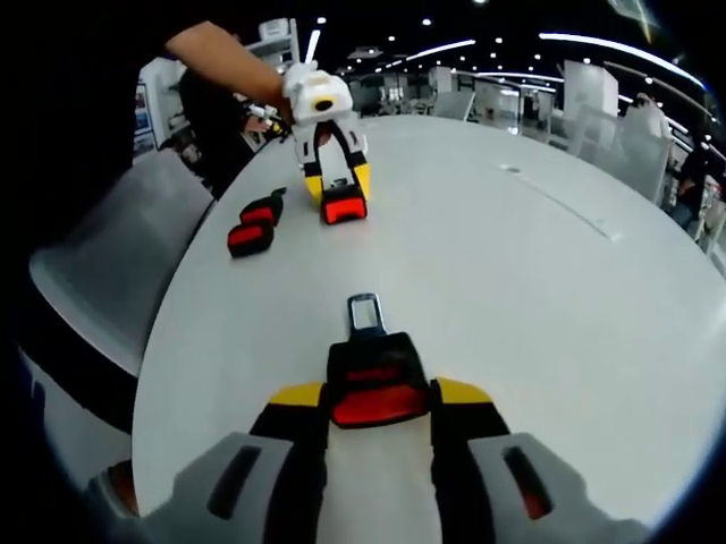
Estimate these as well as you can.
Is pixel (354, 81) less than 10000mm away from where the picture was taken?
Yes

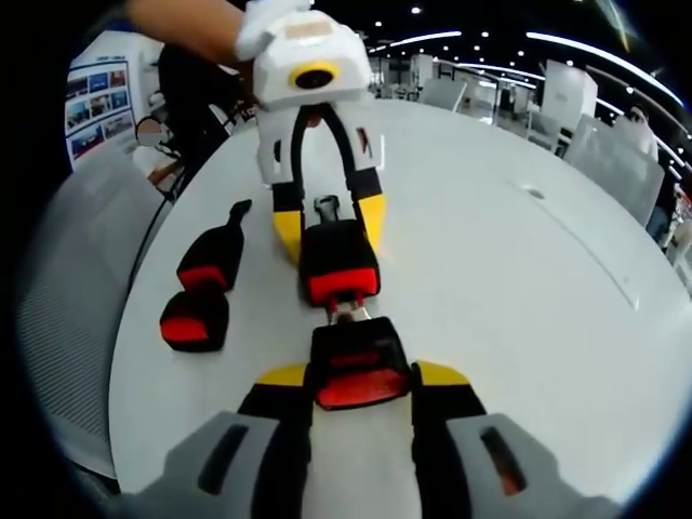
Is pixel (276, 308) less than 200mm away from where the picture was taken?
Yes

